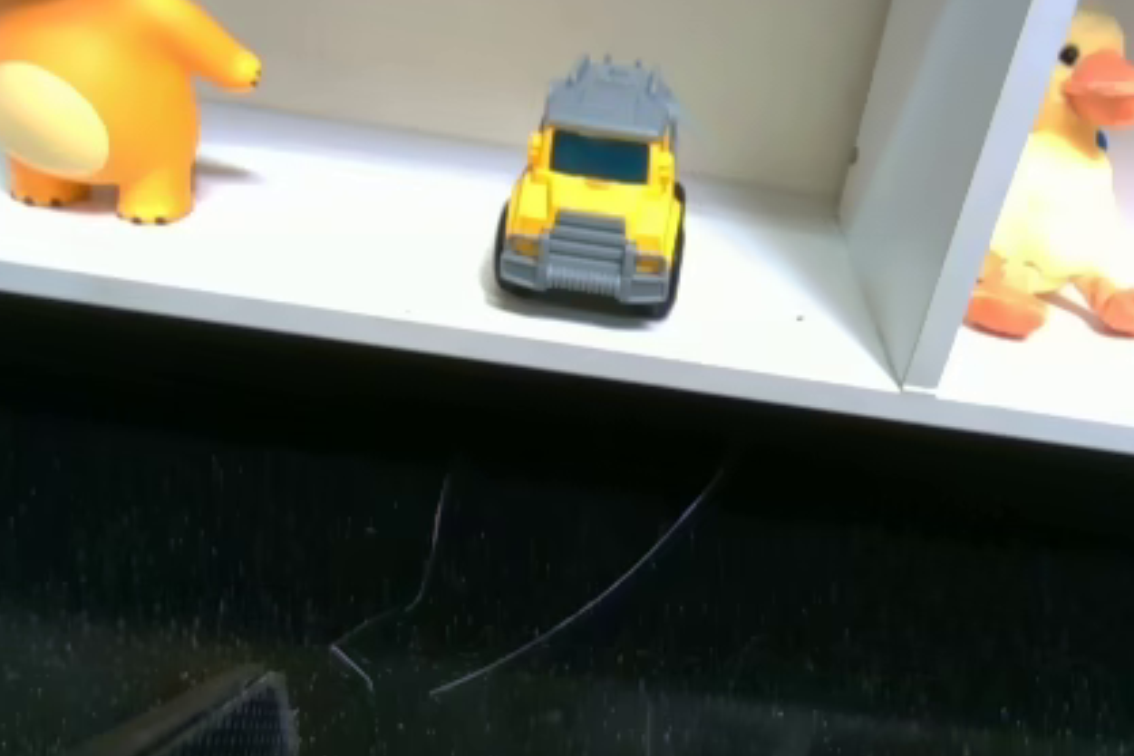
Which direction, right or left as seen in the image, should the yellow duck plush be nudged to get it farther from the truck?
right
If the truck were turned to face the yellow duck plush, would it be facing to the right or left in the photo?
right
